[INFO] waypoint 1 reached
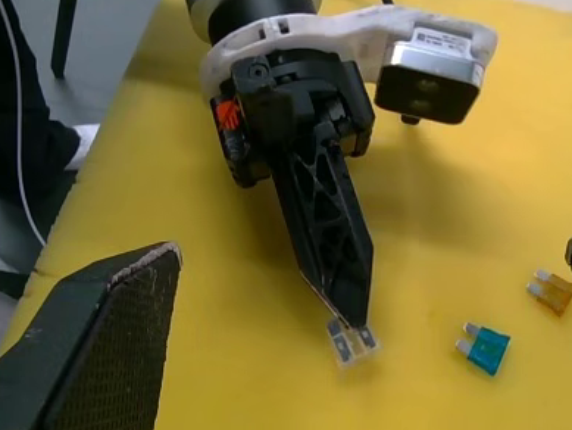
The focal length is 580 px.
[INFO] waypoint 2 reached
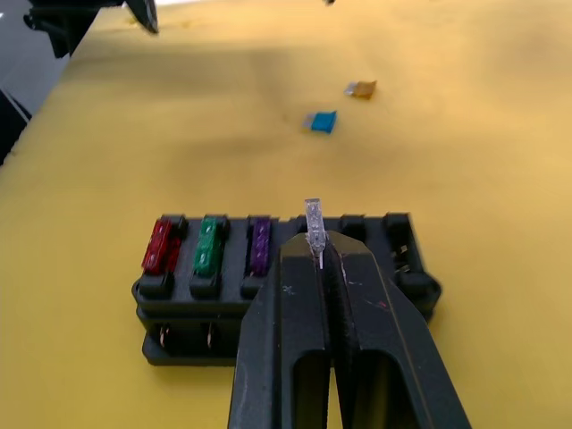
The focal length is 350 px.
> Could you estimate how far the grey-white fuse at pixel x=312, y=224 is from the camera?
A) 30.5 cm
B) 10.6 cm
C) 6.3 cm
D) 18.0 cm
B
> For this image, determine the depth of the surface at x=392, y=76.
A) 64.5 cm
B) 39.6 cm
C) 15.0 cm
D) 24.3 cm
D
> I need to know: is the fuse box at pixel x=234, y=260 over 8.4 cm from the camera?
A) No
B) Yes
B
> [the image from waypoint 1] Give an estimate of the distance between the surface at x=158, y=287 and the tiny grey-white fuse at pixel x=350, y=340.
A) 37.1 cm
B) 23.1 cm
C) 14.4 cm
C
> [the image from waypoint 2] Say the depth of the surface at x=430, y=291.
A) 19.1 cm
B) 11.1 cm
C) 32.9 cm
B
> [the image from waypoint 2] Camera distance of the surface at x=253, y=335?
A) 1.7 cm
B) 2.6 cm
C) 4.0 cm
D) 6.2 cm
D
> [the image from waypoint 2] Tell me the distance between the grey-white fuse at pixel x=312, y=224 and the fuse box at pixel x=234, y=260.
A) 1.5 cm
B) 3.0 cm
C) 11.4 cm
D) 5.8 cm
B
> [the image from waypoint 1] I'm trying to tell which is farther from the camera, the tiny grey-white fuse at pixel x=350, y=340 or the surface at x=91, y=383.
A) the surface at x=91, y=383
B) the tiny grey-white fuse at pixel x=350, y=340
B
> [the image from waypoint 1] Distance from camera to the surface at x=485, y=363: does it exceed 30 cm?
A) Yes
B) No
B
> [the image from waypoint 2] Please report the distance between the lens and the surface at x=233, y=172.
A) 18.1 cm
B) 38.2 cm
A
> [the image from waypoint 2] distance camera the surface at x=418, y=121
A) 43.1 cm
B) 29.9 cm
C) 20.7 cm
C
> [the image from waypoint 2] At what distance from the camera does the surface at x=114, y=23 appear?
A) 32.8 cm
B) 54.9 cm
A
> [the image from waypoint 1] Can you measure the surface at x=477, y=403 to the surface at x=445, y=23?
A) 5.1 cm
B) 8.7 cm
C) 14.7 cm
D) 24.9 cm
C
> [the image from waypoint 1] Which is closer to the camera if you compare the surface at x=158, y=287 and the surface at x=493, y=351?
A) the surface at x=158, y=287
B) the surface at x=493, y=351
A
